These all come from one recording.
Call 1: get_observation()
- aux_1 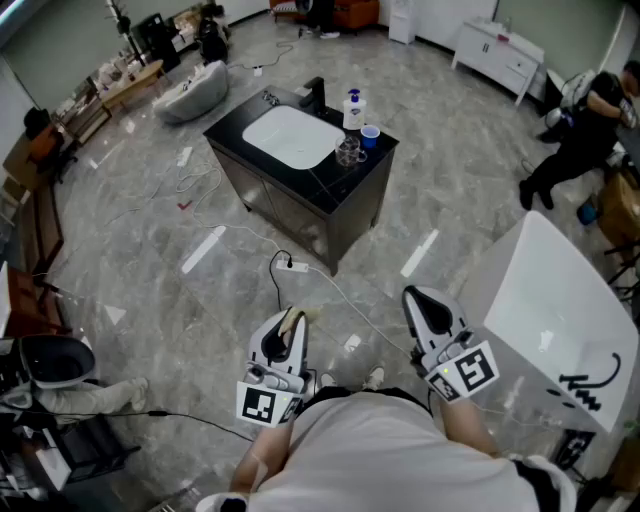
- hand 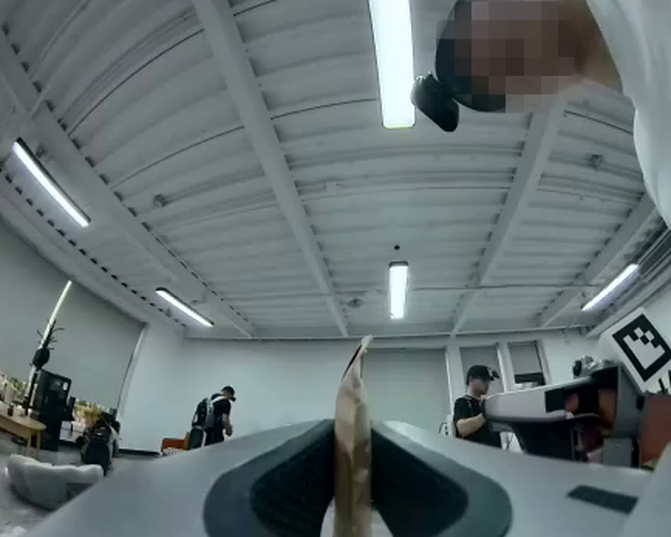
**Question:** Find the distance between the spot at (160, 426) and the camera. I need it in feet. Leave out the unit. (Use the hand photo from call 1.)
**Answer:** 11.5

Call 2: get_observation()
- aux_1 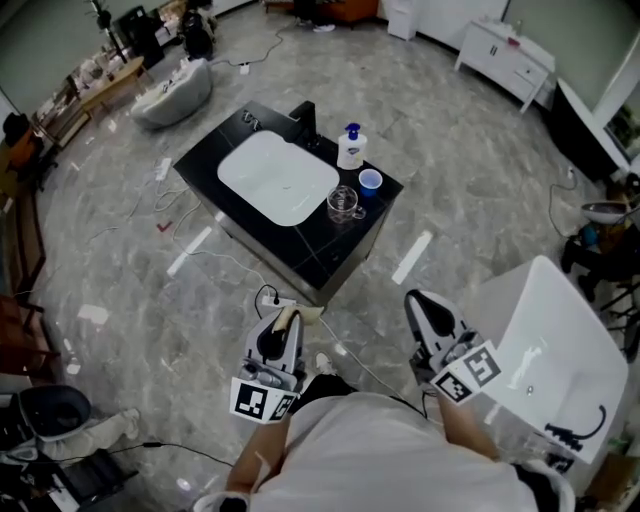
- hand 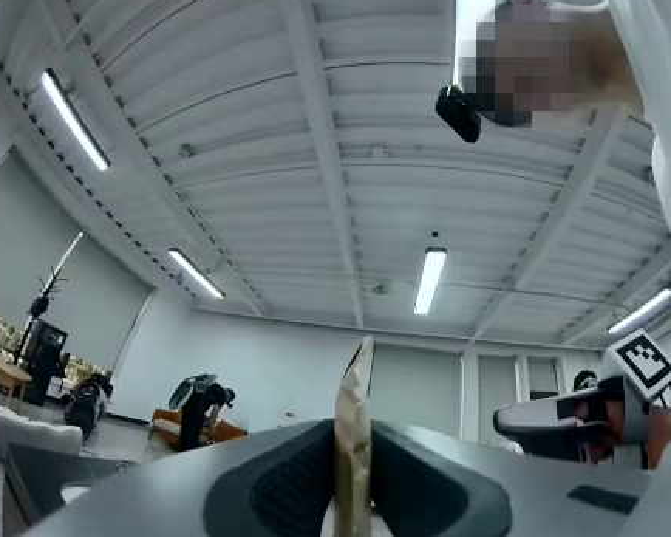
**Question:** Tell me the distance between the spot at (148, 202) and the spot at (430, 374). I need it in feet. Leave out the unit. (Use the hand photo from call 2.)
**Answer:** 15.8

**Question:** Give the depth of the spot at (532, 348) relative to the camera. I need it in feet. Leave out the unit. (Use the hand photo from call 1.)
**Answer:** 11.5

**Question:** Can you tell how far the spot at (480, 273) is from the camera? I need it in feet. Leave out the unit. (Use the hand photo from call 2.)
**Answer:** 8.1

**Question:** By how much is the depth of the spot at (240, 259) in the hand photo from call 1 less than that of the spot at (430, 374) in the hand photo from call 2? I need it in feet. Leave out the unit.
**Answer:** 2.0

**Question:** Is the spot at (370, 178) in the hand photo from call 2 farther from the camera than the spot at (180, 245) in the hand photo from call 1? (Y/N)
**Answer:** N

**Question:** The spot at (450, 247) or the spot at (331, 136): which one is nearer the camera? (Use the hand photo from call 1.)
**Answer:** spot at (331, 136)

